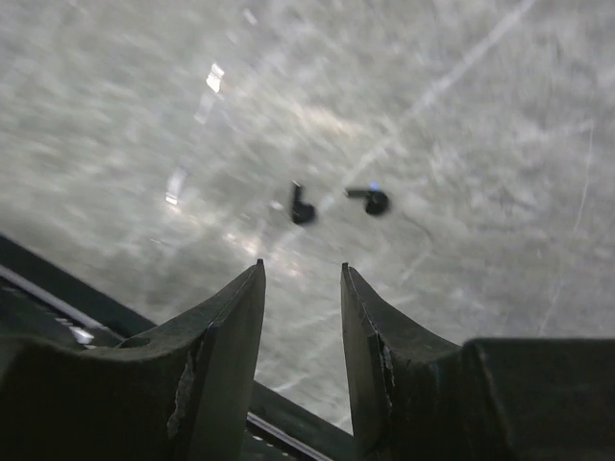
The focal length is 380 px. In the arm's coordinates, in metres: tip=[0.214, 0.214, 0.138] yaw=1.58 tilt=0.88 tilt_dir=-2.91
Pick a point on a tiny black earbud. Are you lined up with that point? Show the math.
Tiny black earbud: at (377, 201)
Spot straight below the gripper: (355, 249)
Error right in the image ≈ 0.015 m
Error up in the image ≈ 0.034 m
Image right, in the arm's axes = (cos(yaw), sin(yaw)) = (cos(1.58), sin(1.58)) = (-0.009, 1.000)
Image up, in the arm's axes = (-sin(yaw), cos(yaw)) = (-1.000, -0.009)
Move = error right × image right + error up × image up = 0.015 × (-0.009, 1.000) + 0.034 × (-1.000, -0.009) = (-0.034, 0.015) m
New position = tip + move = (0.214, 0.214) + (-0.034, 0.015) = (0.180, 0.229) m
Distance to move = √((-0.034)² + 0.015²) = 0.037 m
Lined up (within 0.02 m)? 0.037 ≥ 0.02, so no
